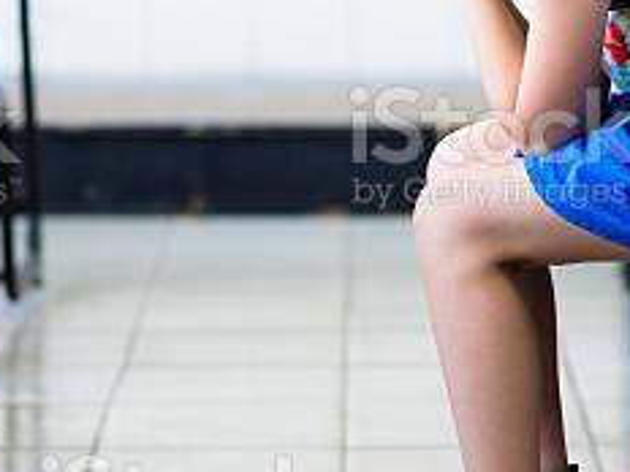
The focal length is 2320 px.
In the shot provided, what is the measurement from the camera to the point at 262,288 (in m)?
4.29

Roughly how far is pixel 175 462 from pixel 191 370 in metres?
0.50

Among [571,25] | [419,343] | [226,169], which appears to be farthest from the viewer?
[226,169]

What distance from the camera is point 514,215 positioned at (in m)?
2.45

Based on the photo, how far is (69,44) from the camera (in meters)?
4.95

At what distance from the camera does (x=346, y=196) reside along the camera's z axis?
493cm

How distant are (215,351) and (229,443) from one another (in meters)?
0.53

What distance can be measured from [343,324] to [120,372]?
0.47 m

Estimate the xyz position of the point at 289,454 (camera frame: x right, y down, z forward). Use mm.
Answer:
(-36, 307, 3287)

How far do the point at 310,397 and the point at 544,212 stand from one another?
1.19m

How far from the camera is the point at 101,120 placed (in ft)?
16.2

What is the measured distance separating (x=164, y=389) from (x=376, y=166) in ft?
4.54

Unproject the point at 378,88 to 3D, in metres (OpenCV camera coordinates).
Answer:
(0.14, -0.31, 4.93)

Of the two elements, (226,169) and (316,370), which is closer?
(316,370)

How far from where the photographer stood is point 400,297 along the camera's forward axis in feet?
13.8

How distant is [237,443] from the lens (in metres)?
3.34

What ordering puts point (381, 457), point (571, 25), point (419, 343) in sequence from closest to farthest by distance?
point (571, 25), point (381, 457), point (419, 343)

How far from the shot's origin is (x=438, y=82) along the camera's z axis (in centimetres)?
493

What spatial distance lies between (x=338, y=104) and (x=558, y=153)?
2.49m

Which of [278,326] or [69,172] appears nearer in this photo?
[278,326]

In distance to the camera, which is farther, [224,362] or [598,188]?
[224,362]

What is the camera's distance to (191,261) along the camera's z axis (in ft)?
14.8

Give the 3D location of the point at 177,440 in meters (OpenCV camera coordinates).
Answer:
(-0.20, 0.29, 3.36)
